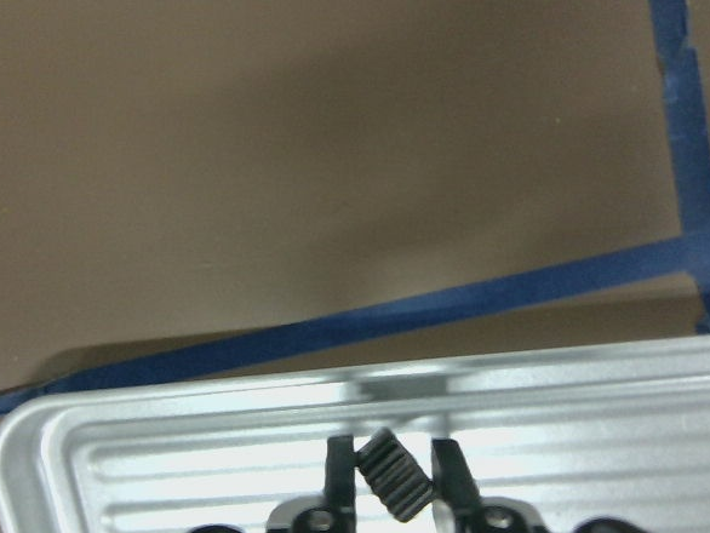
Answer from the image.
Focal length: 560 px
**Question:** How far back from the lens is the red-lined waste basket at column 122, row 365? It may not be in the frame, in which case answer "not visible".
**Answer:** not visible

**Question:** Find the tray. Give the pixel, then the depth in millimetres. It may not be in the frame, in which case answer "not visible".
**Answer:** column 178, row 446, 174 millimetres

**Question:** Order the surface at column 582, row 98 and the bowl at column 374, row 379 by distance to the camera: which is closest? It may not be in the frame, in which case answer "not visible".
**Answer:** not visible

